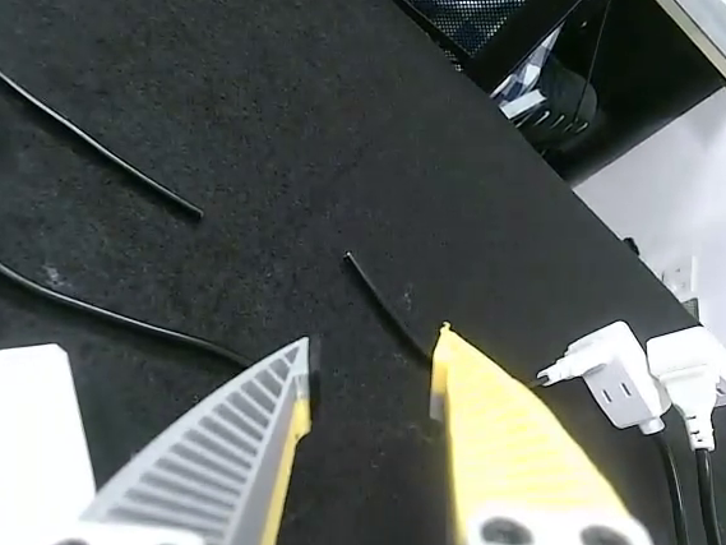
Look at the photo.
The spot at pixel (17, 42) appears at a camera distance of 0.204 metres.
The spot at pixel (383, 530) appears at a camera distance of 0.201 metres.
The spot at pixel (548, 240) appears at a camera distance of 0.361 metres.
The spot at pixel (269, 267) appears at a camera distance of 0.224 metres.
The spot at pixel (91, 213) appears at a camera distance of 0.191 metres.
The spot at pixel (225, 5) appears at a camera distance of 0.282 metres.
